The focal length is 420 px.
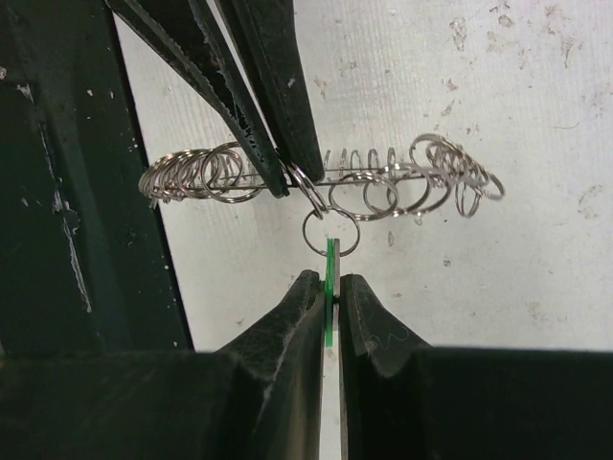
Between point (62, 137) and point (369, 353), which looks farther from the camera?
point (62, 137)

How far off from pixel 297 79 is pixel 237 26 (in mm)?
16

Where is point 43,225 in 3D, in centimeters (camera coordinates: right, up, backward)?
(-18.5, 0.3, -30.7)

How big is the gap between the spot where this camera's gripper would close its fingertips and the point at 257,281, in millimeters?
162

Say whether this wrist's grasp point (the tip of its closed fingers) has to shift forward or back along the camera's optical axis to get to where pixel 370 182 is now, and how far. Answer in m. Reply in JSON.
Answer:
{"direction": "forward", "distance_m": 0.140}

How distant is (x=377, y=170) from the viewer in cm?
28.7

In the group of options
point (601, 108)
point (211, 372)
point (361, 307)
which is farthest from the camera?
point (601, 108)

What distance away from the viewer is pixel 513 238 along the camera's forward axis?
288mm

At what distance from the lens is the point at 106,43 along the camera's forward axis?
28.7 cm

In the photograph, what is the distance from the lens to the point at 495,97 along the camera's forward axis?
27.5 cm

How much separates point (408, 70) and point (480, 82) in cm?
5.0

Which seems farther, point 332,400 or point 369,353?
point 332,400

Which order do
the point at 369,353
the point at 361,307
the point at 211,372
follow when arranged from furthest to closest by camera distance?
the point at 361,307, the point at 369,353, the point at 211,372

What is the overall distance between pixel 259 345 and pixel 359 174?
8.62 inches

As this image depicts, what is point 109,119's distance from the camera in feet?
0.966

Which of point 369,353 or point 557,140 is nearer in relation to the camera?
point 369,353

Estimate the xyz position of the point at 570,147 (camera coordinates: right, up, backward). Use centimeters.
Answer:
(18.5, 5.8, -27.6)

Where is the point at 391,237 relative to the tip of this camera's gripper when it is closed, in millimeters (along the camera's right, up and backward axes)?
(52, 13, -144)

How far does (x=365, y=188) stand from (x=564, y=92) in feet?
0.501

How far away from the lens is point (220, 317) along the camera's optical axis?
0.310m

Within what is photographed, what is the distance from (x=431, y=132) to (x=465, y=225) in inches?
2.75

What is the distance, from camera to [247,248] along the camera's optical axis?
0.989 ft

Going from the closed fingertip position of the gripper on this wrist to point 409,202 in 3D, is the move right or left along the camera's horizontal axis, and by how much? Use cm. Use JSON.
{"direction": "right", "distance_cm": 6.4}

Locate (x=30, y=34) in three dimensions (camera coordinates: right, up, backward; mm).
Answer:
(-183, 130, -288)

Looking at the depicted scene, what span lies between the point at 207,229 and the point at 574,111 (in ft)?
0.886

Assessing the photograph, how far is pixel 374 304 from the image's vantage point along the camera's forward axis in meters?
0.109

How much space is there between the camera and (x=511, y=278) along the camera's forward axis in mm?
292
